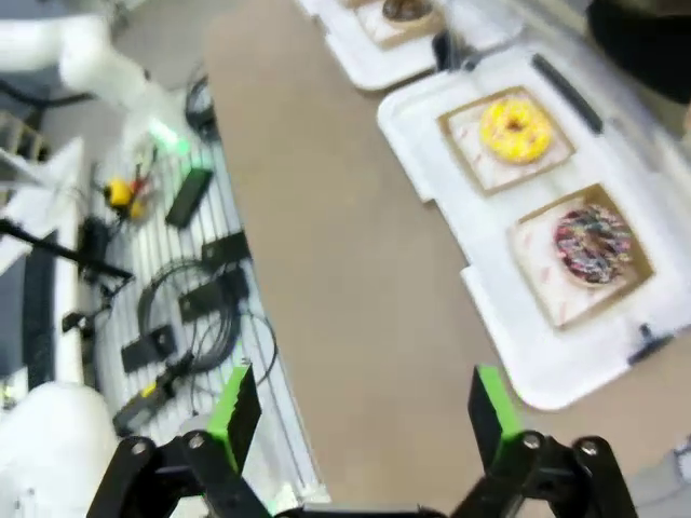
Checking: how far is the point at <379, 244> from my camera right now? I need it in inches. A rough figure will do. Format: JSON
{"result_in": 19}
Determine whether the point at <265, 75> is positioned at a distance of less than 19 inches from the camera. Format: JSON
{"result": false}
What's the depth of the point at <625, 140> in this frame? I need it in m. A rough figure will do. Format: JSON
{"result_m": 0.41}
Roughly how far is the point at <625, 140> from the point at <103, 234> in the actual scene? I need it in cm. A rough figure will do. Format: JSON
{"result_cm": 105}
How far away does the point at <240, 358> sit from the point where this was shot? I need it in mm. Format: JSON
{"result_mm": 657}
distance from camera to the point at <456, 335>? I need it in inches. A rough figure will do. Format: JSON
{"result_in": 17}
